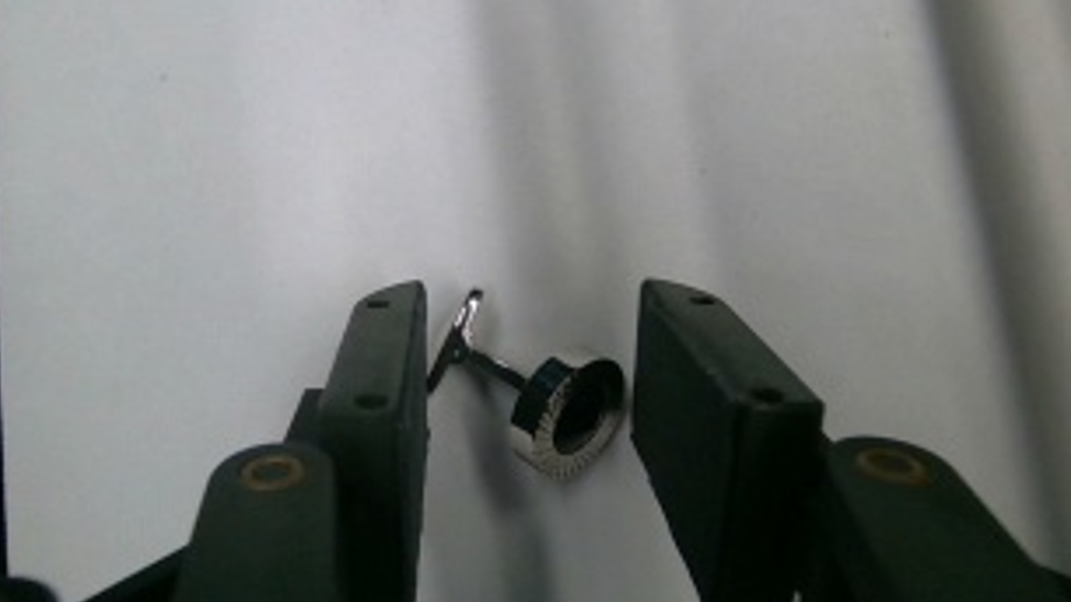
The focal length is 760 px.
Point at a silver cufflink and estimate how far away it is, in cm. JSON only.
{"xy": [568, 404], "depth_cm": 9.9}
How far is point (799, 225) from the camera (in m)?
0.116
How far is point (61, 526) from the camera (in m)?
0.113
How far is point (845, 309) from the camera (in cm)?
11.4
